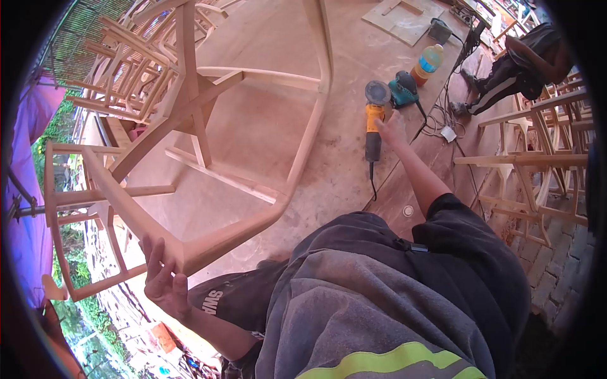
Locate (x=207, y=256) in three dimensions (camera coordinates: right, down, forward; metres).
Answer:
(-0.153, 0.110, 0.266)

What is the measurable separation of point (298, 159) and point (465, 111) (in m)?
1.610

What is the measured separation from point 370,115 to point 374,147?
11.4cm

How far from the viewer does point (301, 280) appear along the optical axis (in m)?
0.279

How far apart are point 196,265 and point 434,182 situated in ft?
1.660

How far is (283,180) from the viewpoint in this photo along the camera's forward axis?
733mm

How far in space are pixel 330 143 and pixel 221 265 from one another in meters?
0.737

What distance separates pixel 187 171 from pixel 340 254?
32.97 inches

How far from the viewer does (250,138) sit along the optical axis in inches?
29.85

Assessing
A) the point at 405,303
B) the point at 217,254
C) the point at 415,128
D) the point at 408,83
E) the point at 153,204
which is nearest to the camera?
the point at 405,303

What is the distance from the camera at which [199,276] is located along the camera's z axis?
82.8 cm

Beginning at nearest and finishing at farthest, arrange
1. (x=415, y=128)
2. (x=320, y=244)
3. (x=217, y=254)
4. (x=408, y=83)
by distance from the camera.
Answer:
(x=217, y=254) → (x=320, y=244) → (x=408, y=83) → (x=415, y=128)

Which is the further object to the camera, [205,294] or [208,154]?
[208,154]

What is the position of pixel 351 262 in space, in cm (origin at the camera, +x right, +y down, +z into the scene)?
(5.7, 9.4, 22.2)

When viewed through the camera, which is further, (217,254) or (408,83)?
(408,83)

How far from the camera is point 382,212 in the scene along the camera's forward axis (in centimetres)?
141.4

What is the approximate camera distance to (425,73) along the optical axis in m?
0.530

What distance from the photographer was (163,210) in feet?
2.723

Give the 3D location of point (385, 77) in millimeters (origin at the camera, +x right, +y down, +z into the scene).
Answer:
(334, -451, 658)

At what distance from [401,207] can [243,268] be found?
1.186 metres

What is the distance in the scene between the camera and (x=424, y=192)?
1.307ft

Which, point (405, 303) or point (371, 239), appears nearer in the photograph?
point (405, 303)

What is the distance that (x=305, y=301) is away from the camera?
0.194 metres
